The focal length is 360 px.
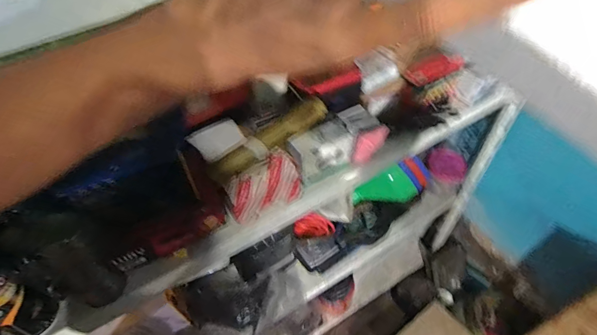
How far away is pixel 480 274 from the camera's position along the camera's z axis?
4.754 ft

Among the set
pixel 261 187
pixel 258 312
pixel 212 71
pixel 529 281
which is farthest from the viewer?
pixel 529 281

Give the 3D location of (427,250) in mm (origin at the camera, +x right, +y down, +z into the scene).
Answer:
(570, 368, 1580)

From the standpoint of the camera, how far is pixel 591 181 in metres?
1.089

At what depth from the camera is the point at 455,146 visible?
124.6 cm

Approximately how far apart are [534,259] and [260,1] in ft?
4.680

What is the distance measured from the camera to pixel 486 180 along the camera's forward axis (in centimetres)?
135.9

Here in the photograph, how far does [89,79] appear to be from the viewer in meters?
0.206

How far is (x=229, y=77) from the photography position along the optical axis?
221 millimetres

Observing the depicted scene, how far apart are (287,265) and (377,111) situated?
1.828 feet

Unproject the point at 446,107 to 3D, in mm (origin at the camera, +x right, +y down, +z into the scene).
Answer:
(357, -146, 862)

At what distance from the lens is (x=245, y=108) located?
72.9cm

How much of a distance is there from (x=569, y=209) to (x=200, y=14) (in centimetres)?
133.6

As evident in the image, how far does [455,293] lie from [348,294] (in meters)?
0.481

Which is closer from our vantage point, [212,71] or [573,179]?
[212,71]

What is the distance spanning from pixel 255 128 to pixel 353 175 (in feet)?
0.757

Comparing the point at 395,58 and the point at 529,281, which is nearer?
the point at 395,58

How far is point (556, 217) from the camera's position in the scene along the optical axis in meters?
1.179

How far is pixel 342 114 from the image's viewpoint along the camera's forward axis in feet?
2.418

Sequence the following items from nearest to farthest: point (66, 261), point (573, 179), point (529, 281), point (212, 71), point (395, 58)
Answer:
point (212, 71)
point (66, 261)
point (395, 58)
point (573, 179)
point (529, 281)

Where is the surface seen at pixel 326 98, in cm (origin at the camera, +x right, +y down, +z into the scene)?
(5.6, -13.7, 70.6)

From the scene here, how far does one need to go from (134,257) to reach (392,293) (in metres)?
1.276

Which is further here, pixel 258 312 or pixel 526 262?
pixel 526 262
